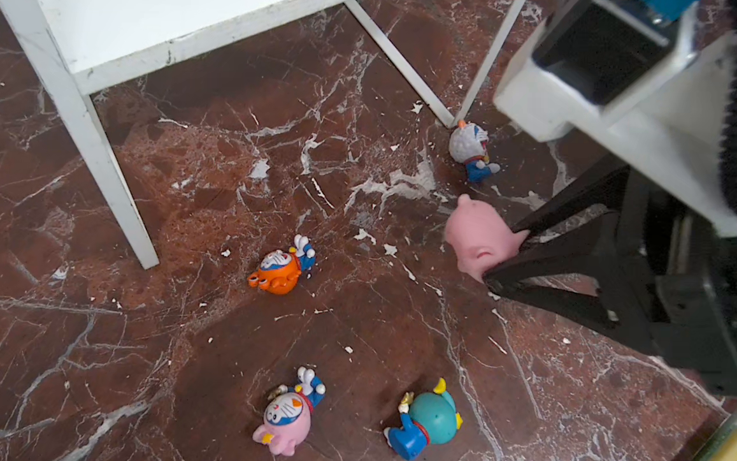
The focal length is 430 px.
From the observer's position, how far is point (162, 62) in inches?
7.32

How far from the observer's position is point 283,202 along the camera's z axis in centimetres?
34.7

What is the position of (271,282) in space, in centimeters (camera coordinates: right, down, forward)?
(-6.8, 3.4, 28.6)

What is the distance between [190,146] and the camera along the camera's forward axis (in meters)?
0.354

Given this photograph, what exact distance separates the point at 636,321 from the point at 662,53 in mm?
104

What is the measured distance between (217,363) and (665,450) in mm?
299

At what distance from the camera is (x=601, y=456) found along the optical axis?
30.3 centimetres

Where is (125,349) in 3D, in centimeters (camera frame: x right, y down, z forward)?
(-16.8, 7.7, 26.5)

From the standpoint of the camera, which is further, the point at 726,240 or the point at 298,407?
the point at 298,407

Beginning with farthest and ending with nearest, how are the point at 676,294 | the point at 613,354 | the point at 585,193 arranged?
the point at 613,354
the point at 585,193
the point at 676,294

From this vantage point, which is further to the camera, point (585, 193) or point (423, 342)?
point (423, 342)

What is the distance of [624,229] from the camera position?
0.191m

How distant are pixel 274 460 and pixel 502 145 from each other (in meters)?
0.312

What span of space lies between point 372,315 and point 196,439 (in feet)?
0.476

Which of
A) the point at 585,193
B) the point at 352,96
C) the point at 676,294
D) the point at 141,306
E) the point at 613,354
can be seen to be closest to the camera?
the point at 676,294

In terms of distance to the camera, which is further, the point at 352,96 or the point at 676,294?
the point at 352,96

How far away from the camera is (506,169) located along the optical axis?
1.330 ft

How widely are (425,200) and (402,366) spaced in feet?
0.437

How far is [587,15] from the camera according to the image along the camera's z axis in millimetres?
151

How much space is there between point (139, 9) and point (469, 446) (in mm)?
299

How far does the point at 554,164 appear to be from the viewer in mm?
418

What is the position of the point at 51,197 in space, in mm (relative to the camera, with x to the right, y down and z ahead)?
(-255, -26, 305)

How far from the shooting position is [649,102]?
6.49 inches
